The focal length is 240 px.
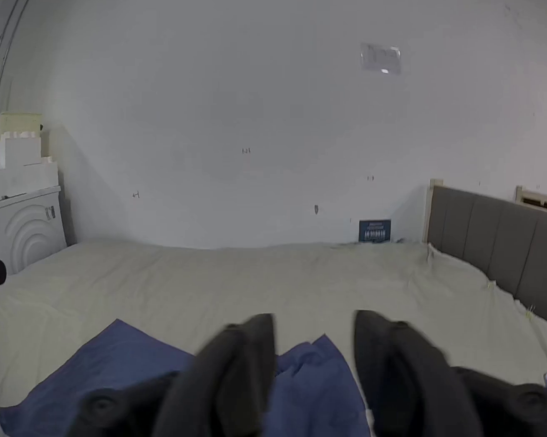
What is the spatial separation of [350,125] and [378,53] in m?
0.43

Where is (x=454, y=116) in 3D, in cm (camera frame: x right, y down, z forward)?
(97.1, -56.8, 95.7)

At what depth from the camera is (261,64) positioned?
0.99m

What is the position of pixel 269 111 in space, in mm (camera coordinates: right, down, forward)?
(-31, -501, 1044)

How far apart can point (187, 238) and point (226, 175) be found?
0.39 meters

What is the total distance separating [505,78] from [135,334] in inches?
87.55

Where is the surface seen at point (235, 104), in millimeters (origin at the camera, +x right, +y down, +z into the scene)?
(-195, -534, 1046)

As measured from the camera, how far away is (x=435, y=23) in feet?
2.70

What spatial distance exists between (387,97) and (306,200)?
666 millimetres

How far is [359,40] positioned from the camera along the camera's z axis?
0.92m

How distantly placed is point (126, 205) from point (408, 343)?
1.44 metres

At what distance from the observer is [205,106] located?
3.459 feet

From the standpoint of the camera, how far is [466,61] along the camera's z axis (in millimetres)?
855

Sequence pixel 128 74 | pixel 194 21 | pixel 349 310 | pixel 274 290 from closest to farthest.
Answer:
pixel 349 310 < pixel 274 290 < pixel 194 21 < pixel 128 74

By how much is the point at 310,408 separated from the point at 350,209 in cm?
94.3

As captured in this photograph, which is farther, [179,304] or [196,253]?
[196,253]

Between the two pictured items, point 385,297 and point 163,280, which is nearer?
point 385,297

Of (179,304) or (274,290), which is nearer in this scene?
(179,304)

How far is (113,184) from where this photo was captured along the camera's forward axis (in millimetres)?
1178

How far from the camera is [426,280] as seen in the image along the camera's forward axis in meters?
0.66

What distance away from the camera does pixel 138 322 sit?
54.9 centimetres

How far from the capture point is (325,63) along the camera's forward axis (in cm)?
96.9

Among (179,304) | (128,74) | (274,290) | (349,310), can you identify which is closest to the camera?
(349,310)
